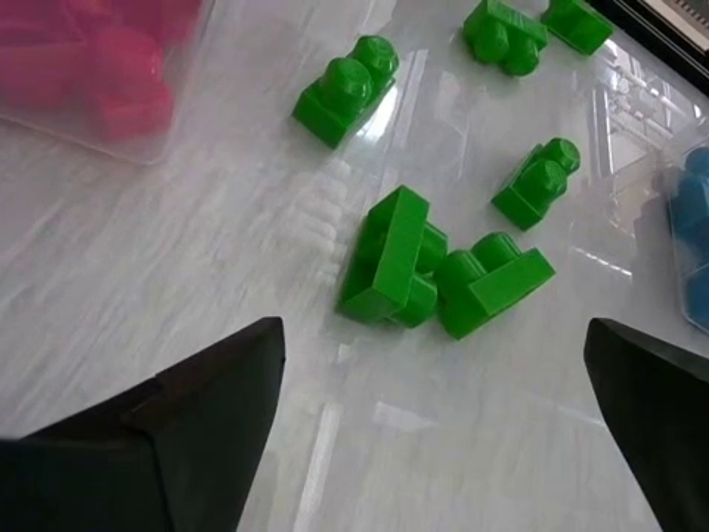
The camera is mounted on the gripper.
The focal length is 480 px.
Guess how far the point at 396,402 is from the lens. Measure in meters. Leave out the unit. 0.221
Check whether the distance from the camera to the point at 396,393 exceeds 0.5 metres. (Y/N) N
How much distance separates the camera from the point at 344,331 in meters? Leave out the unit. 0.226
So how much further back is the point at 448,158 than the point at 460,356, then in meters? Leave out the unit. 0.065
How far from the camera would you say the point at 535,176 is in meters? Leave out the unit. 0.292
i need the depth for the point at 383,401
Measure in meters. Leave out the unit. 0.218
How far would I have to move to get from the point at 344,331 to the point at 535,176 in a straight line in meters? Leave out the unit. 0.160
